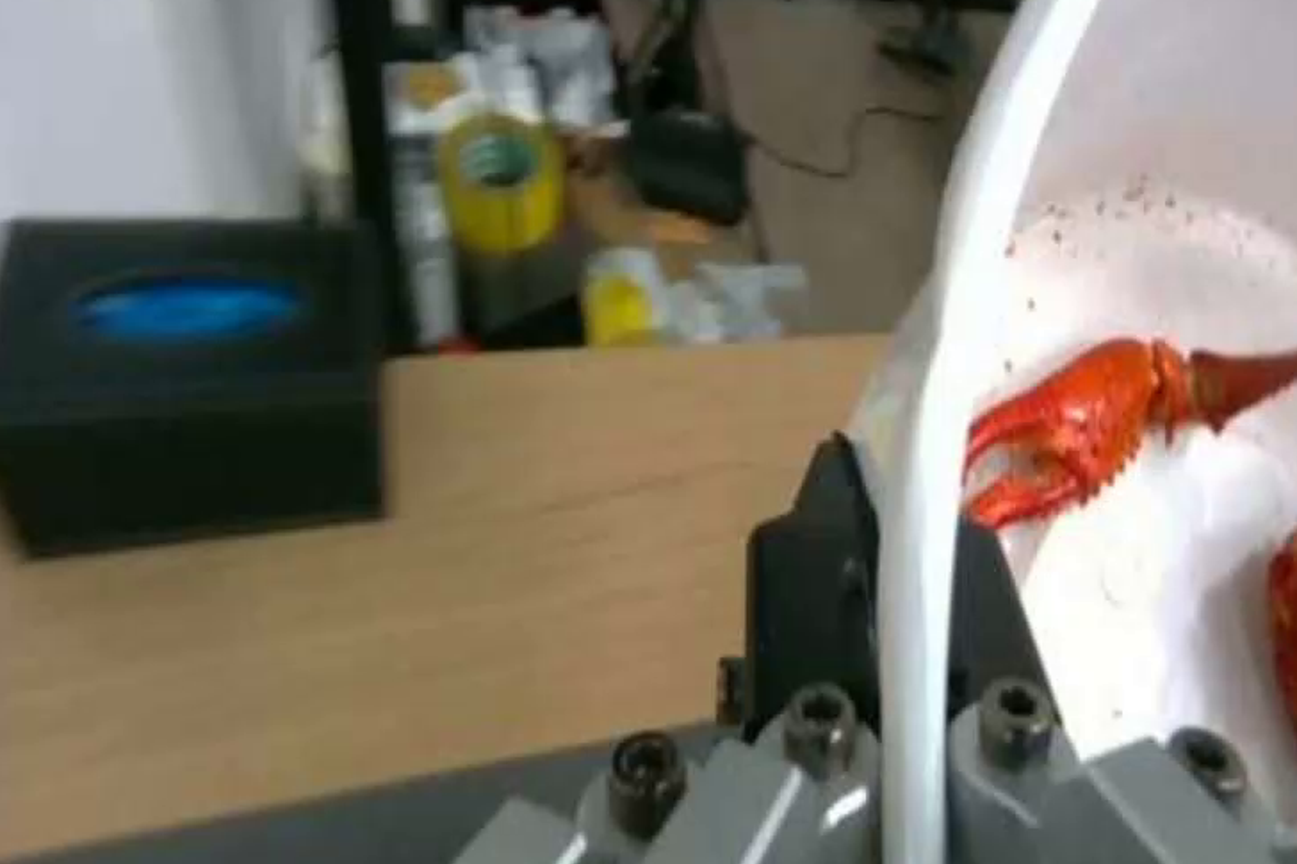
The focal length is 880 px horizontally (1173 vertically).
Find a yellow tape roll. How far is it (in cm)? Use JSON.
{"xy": [497, 164], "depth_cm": 92.9}
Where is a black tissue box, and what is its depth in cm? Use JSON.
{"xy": [171, 382], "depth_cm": 48.3}
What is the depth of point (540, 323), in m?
0.946
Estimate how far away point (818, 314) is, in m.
2.073
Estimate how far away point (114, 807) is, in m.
0.451
